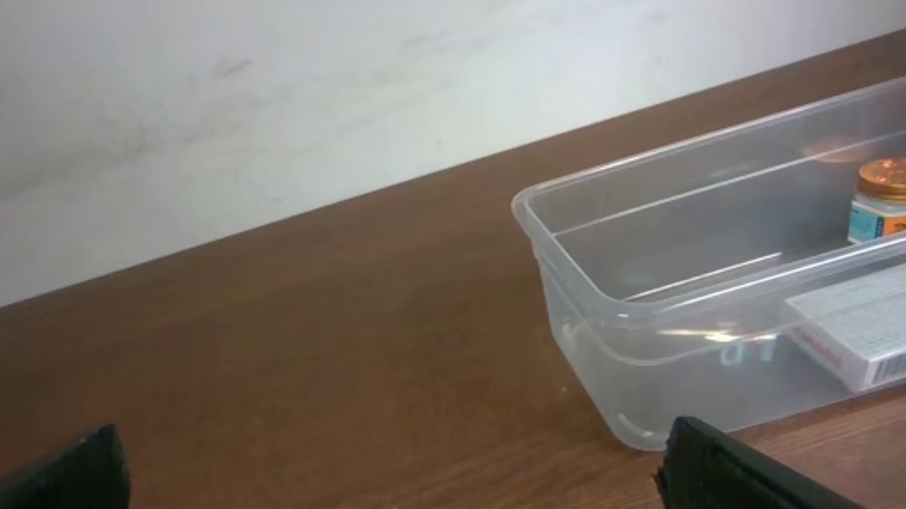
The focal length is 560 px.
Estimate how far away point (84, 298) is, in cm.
58.5
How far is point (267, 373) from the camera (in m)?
0.401
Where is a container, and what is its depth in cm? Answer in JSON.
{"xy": [684, 234], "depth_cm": 34.8}
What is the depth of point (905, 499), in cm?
22.6
